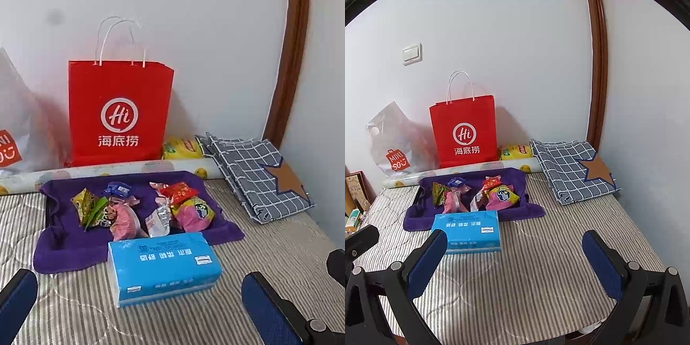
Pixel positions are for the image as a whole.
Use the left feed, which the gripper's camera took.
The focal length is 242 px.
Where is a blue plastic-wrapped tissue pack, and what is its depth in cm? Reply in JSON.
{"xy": [163, 267], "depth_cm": 32.3}
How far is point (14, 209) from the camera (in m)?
0.470
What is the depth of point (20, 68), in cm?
47.7
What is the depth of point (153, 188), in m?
0.562
